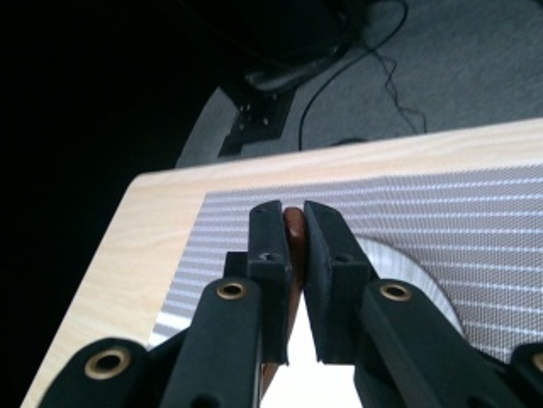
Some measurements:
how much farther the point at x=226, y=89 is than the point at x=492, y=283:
1.274 m
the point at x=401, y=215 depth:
0.297 m
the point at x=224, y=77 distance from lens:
1.461 m
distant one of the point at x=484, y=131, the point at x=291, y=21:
The point at x=291, y=21
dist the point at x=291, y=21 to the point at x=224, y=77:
0.338 m
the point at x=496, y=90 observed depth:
1.074 m
